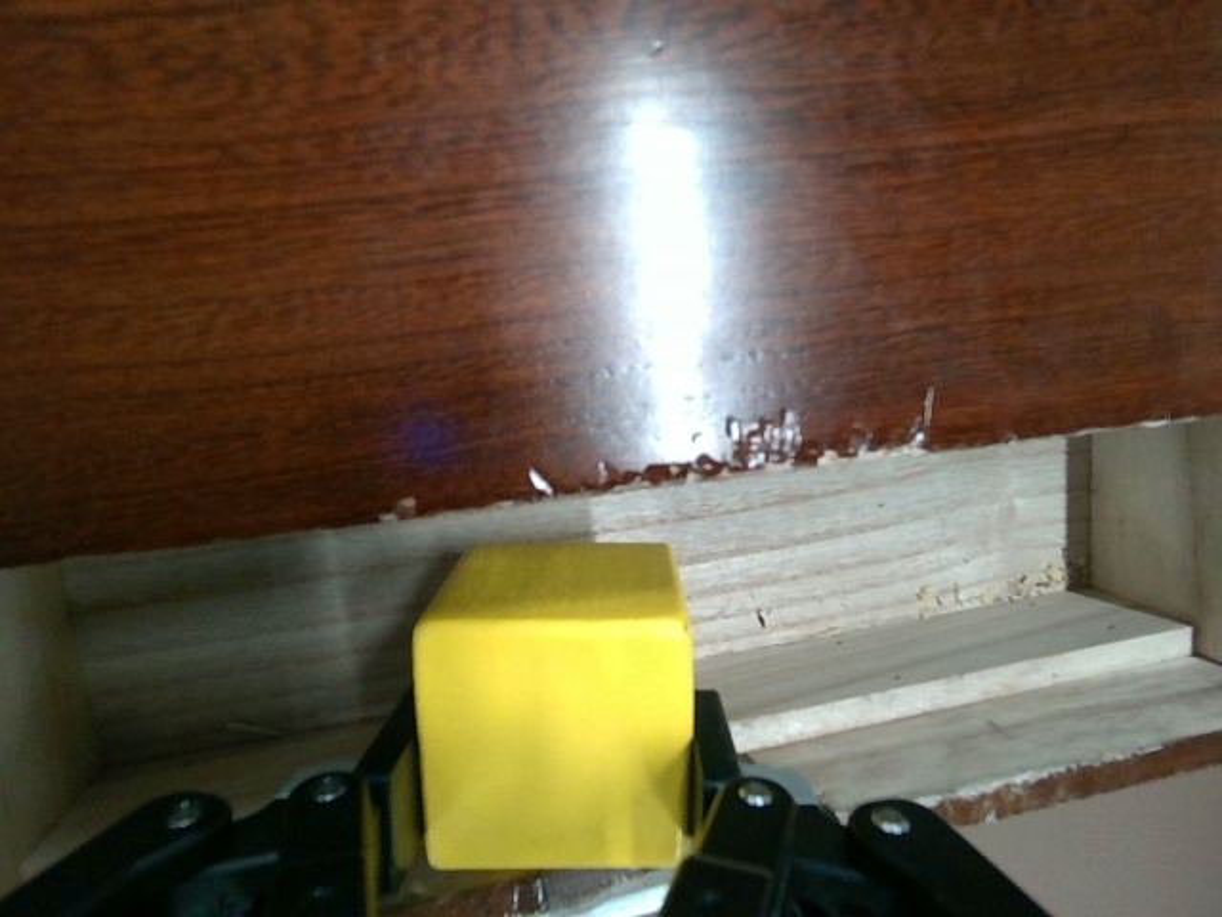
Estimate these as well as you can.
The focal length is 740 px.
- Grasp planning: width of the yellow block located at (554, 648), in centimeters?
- Around 4.9 cm
